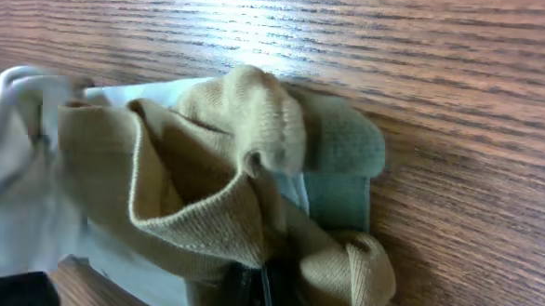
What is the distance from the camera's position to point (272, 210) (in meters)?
0.082

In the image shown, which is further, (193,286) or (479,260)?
(193,286)

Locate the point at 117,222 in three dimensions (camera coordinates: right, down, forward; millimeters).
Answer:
(-55, 25, 105)

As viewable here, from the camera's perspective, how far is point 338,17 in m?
0.082

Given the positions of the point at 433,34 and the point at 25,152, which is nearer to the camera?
the point at 433,34

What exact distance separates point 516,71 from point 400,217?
0.139ft

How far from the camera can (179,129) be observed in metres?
0.090

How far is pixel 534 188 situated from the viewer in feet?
0.220

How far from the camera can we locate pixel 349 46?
82 mm

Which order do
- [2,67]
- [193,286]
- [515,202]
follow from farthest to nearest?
[2,67]
[193,286]
[515,202]

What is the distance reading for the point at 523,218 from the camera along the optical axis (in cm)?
6.9

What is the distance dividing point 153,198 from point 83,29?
0.106 metres

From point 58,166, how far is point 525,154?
0.141 m

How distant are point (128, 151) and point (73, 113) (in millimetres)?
24

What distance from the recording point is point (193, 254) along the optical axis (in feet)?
0.303

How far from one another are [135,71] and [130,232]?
0.067m

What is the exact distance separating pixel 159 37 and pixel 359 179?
0.302 ft

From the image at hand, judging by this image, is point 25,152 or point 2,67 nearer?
point 25,152

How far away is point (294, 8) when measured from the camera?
8.8cm

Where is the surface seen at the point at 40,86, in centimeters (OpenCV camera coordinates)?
(-9.1, -2.6, 11.4)

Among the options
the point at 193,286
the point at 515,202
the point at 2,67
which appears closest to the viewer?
the point at 515,202

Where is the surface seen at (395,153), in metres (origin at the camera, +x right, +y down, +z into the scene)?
(0.032, 0.000, 0.080)

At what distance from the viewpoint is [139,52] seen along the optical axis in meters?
0.123
